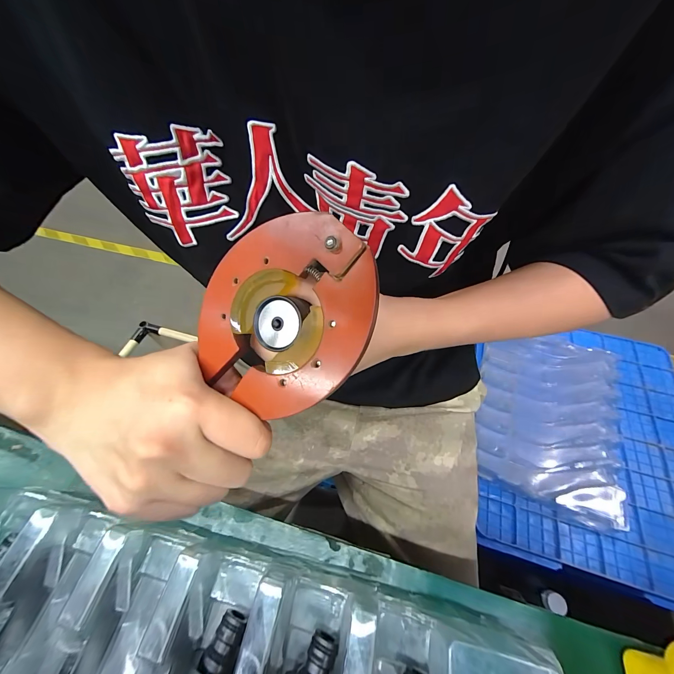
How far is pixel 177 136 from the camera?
0.607ft

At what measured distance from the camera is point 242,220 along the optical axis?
0.229 metres

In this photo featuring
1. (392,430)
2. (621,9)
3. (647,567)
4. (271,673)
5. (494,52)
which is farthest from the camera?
(647,567)

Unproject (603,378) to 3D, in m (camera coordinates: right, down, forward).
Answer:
(0.617, 0.097, 0.672)

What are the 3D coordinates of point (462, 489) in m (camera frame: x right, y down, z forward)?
(0.158, 0.193, 0.368)

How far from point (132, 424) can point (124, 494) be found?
0.112 feet

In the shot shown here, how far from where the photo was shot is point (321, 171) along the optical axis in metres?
0.200

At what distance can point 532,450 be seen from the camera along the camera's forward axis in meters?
0.623

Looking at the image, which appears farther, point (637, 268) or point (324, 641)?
point (637, 268)

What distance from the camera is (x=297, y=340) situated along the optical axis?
16.2 cm

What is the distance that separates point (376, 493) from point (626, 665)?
9.22 inches

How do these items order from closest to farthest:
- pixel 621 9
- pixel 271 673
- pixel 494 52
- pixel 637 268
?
pixel 621 9, pixel 271 673, pixel 494 52, pixel 637 268

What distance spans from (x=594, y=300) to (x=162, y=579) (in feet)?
1.216

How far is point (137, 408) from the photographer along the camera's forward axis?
149 millimetres

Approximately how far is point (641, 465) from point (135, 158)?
95.6 cm

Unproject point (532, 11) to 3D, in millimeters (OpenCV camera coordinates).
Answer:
(109, -182, 162)

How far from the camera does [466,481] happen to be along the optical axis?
37.6 cm

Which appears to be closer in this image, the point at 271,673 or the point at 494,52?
the point at 271,673

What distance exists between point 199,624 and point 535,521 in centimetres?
63.0

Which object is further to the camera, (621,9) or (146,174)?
(146,174)

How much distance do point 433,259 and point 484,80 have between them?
4.56 inches

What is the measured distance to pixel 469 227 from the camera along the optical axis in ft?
0.676

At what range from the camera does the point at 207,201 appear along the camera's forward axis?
0.211 m
